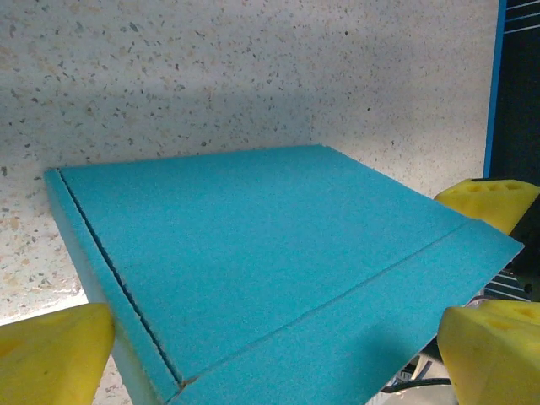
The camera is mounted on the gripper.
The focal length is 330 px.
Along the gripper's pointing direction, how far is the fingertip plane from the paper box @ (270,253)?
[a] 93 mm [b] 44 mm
[b] 44 mm
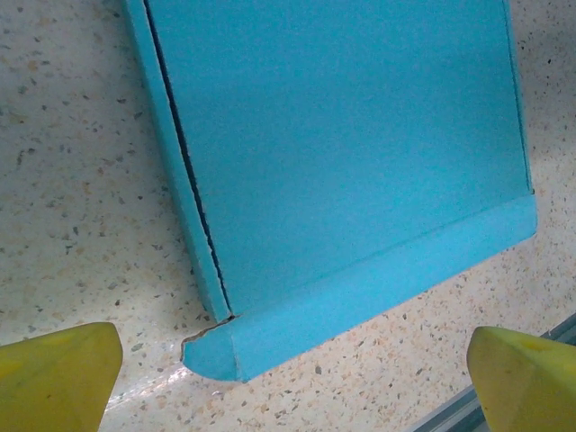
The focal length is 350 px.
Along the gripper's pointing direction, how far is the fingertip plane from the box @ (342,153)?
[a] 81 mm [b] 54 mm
[a] 81 mm
